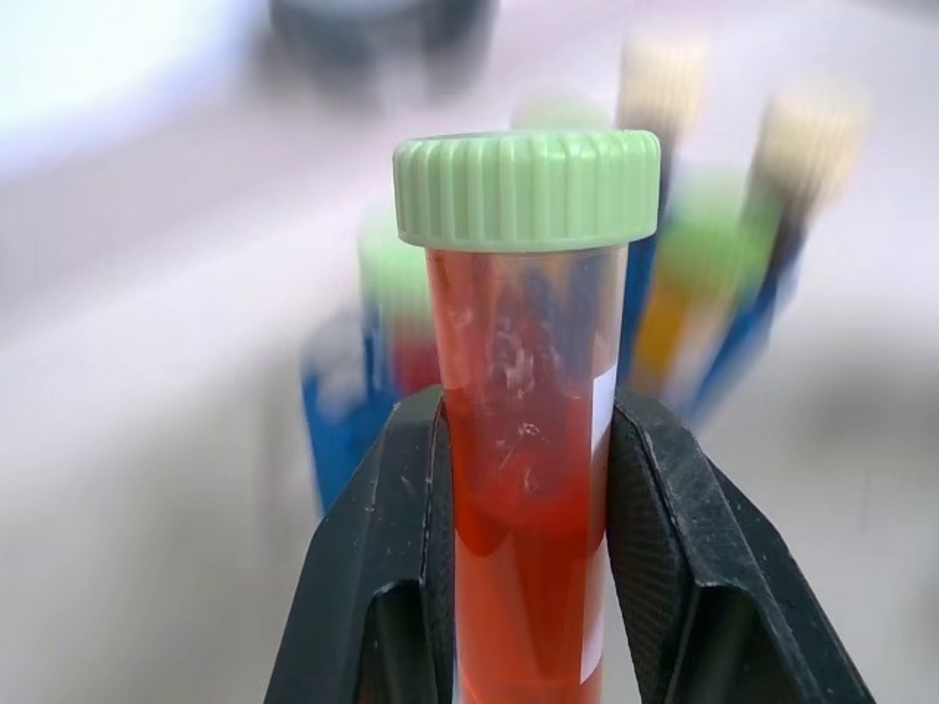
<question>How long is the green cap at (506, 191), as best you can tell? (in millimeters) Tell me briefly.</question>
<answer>Lengthwise, the green cap at (506, 191) comes in at around 33 mm.</answer>
